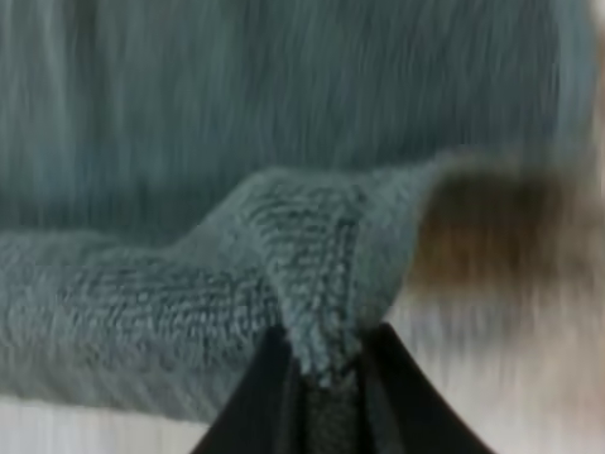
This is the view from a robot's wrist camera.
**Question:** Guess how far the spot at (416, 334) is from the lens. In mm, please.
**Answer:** 196 millimetres

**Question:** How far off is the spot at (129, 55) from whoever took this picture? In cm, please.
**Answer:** 18.1 centimetres

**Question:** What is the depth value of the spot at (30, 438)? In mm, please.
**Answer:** 309 millimetres

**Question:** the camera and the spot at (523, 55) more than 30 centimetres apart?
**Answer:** no

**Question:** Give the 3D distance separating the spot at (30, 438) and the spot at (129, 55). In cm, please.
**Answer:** 19.1 centimetres

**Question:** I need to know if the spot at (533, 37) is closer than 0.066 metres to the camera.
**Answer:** no

